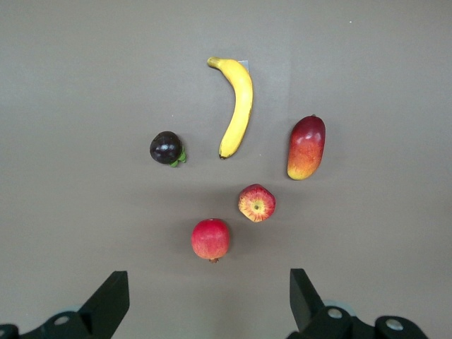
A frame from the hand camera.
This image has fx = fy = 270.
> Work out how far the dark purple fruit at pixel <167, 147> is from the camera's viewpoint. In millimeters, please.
503 millimeters
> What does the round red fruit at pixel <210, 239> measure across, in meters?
0.075 meters
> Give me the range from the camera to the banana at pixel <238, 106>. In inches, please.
19.8 inches
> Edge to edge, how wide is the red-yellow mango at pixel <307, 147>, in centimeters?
6.1 centimeters
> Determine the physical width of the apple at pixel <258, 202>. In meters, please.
0.069 meters
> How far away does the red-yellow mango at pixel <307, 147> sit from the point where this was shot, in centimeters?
48.5 centimeters
